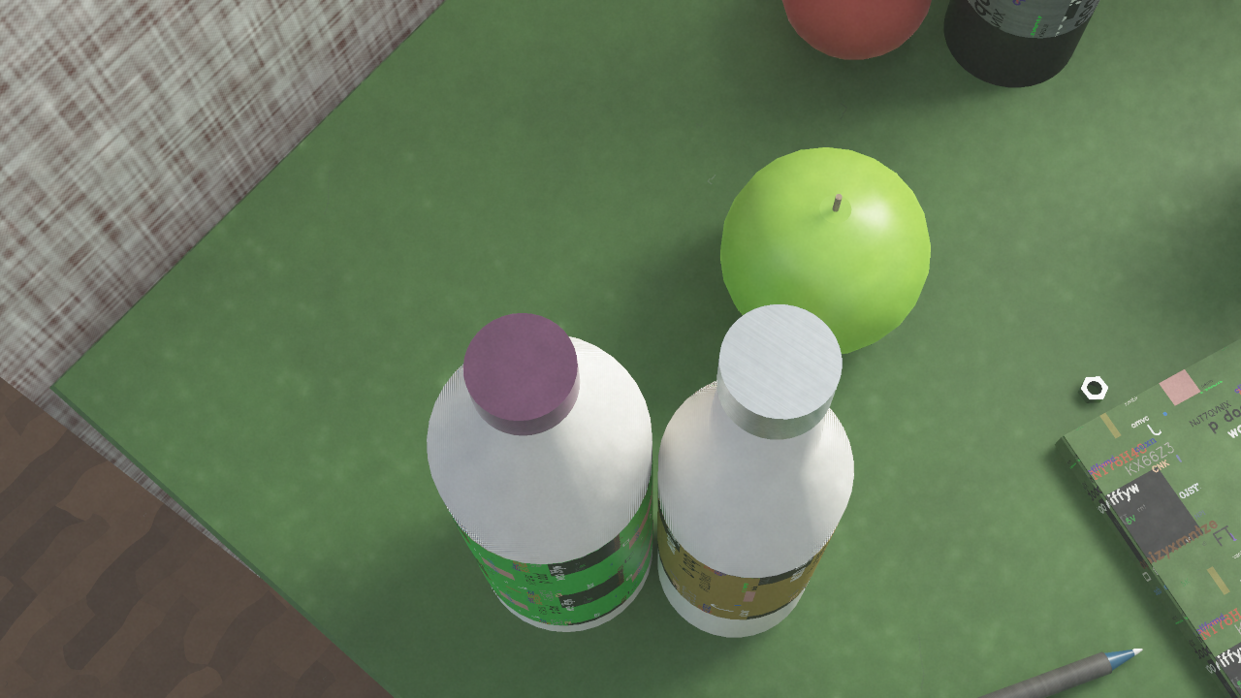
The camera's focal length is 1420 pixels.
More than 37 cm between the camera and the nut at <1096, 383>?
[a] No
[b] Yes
[b] Yes
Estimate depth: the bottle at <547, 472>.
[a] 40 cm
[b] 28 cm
[a] 40 cm
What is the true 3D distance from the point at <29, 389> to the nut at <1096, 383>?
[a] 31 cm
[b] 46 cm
[b] 46 cm
